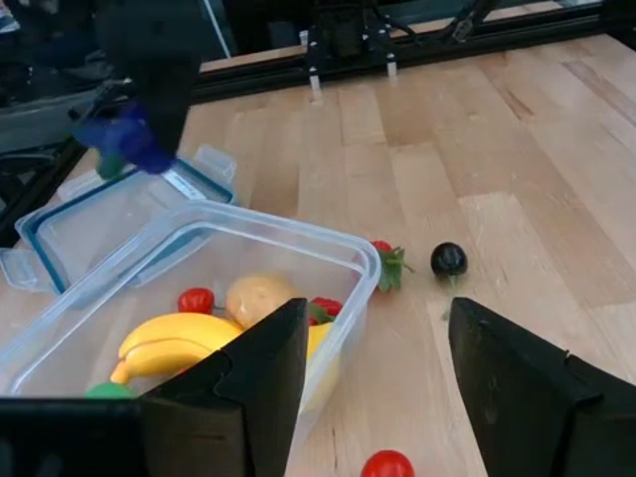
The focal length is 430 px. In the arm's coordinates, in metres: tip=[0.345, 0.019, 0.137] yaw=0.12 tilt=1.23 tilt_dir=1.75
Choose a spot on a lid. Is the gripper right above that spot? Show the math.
Lid: pixel (114, 225)
Spot straight below the gripper: below the picture
Gap right in the picture ≈ -0.255 m
Gap up in the picture ≈ 0.254 m
Picture right, in the arm's axes = (cos(yaw), sin(yaw)) = (cos(0.12), sin(0.12)) = (0.993, 0.120)
Picture up, in the arm's axes = (-sin(yaw), cos(yaw)) = (-0.120, 0.993)
Move = gap right × picture right + gap up × picture up = -0.255 × (0.993, 0.120) + 0.254 × (-0.120, 0.993) = (-0.284, 0.222) m
New position = tip + move = (0.345, 0.019) + (-0.284, 0.222) = (0.061, 0.241) m
Length of the move = √((-0.284)² + 0.222²) = 0.360 m
Lined up (within 0.02 m)? 0.360 ≥ 0.02, so no
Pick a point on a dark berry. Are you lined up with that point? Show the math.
Dark berry: pixel (449, 261)
Spot straight below the gripper: below the picture
Gap right in the picture ≈ 0.043 m
Gap up in the picture ≈ 0.147 m
Picture right, in the arm's axes = (cos(yaw), sin(yaw)) = (cos(0.12), sin(0.12)) = (0.993, 0.120)
Picture up, in the arm's axes = (-sin(yaw), cos(yaw)) = (-0.120, 0.993)
Move = gap right × picture right + gap up × picture up = 0.043 × (0.993, 0.120) + 0.147 × (-0.120, 0.993) = (0.025, 0.151) m
New position = tip + move = (0.345, 0.019) + (0.025, 0.151) = (0.370, 0.170) m
Length of the move = √(0.025² + 0.151²) = 0.153 m
Lined up (within 0.02 m)? 0.153 ≥ 0.02, so no
